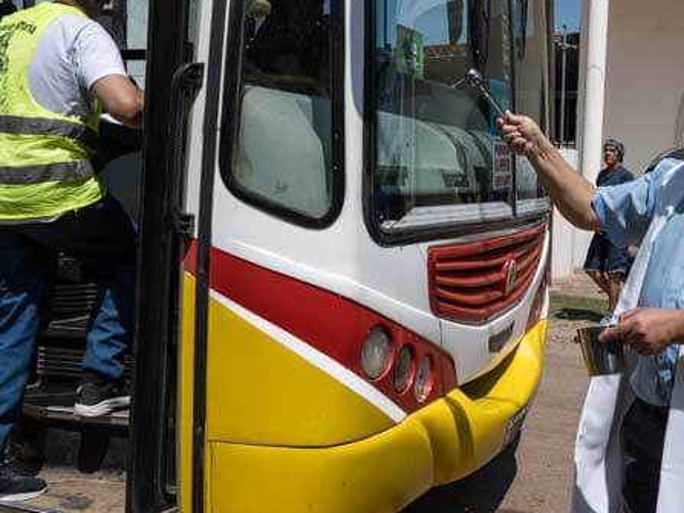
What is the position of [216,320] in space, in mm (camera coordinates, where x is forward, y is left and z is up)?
(2717, 343, -175)

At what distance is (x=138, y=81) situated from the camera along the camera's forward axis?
4957 millimetres

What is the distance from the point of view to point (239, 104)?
271 centimetres

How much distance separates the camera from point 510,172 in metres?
3.84

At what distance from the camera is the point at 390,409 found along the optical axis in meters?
2.85

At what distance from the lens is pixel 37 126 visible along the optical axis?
3.10 m

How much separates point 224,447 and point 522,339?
70.4 inches

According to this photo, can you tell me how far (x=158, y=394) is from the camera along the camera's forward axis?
2.84 m

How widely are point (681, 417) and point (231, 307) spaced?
121 cm

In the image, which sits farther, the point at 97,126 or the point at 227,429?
the point at 97,126

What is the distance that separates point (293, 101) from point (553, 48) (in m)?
3.07

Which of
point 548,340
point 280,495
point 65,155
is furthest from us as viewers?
point 548,340

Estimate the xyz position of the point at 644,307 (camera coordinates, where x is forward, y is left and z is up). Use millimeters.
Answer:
(2474, -786, -132)

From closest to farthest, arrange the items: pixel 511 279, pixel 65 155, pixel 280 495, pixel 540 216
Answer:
pixel 280 495 < pixel 65 155 < pixel 511 279 < pixel 540 216

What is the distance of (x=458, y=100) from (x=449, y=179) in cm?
32

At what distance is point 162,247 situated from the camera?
280 centimetres

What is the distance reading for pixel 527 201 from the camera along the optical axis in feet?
14.2

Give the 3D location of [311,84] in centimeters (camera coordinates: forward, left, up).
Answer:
(276, 9, 49)

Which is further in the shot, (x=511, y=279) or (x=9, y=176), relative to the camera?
(x=511, y=279)

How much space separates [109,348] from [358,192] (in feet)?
3.78

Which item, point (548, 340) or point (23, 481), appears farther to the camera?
point (548, 340)

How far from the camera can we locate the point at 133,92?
300 cm

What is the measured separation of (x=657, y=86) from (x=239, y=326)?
13074 millimetres
